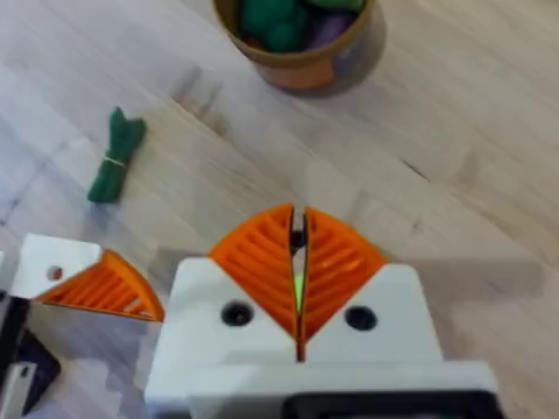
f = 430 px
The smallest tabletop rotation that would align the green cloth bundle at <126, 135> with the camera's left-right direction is 71 deg.
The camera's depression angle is 78 deg.
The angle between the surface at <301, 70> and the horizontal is 88 deg.
